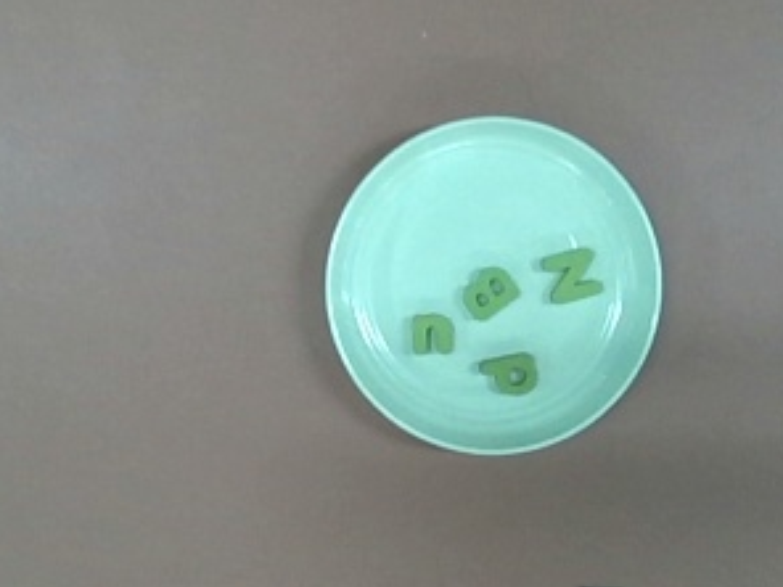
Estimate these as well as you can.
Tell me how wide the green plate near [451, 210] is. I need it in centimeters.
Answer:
20.0 centimeters.
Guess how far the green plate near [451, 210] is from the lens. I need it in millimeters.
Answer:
625 millimeters.
